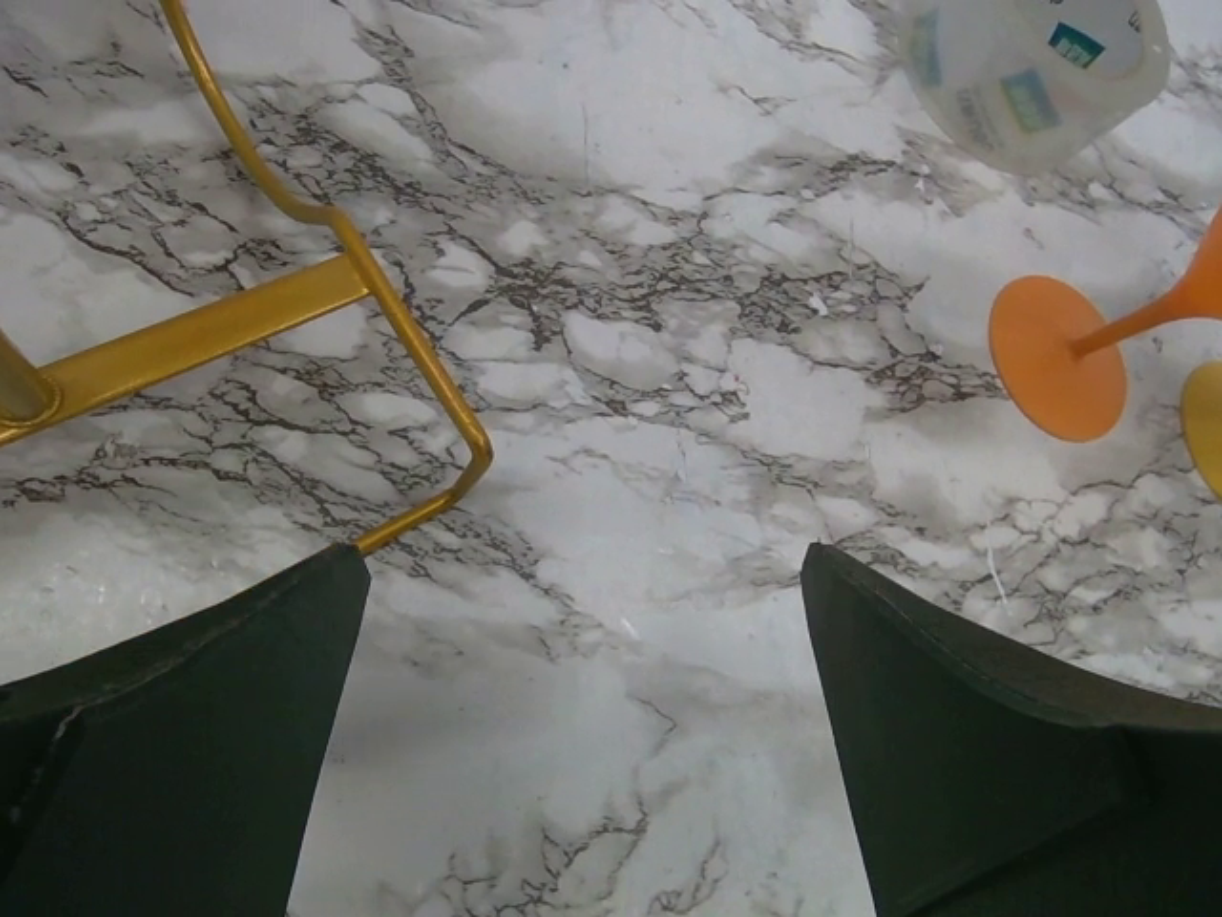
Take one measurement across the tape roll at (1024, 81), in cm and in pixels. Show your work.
True size ≈ 10.1 cm
Edges: (913, 86), (1163, 86)
Apparent size = 1163 - 913 = 250 px
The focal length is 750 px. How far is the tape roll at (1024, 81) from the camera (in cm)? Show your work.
Depth = focal length · true size / apparent size = 750 · 10.1 / 250 = 30.3 cm
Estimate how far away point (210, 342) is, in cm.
15.6
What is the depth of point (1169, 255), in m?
0.362
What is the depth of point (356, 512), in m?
0.205
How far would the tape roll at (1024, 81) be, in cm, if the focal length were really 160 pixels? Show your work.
Depth = focal length · true size / apparent size = 160 · 10.1 / 250 = 6.5 cm
